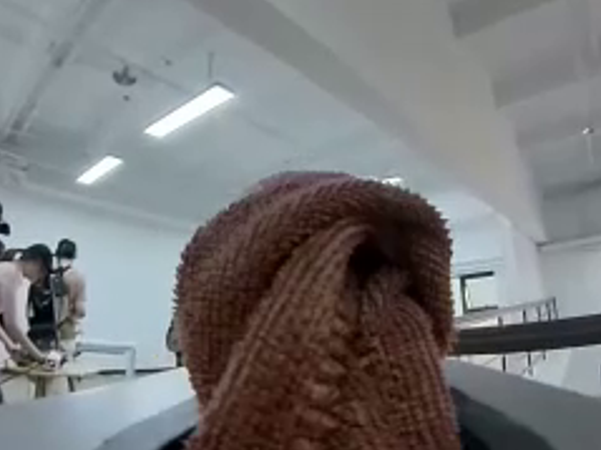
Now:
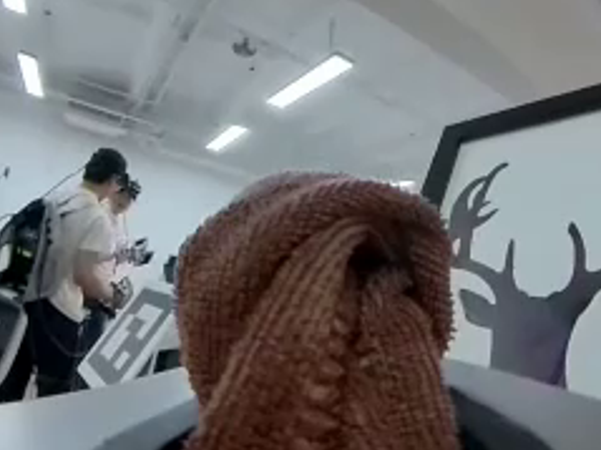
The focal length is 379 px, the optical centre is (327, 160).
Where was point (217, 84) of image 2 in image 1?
[87, 113]
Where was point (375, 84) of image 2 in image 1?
[256, 113]
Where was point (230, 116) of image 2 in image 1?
[100, 147]
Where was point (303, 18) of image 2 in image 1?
[182, 48]
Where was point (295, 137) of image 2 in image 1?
[172, 167]
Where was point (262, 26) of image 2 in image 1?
[140, 54]
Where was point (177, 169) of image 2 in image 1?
[43, 204]
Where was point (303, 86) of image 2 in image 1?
[182, 116]
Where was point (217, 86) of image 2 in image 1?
[87, 116]
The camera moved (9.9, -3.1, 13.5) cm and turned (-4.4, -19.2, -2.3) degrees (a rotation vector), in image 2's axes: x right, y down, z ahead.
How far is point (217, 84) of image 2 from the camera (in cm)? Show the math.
Match in image 1: (87, 113)
Lens distortion: too large to triangulate
Estimated depth ~ 548.4 cm
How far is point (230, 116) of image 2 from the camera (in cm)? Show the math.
Match in image 1: (100, 147)
Lens distortion: too large to triangulate
Estimated depth ~ 650.8 cm
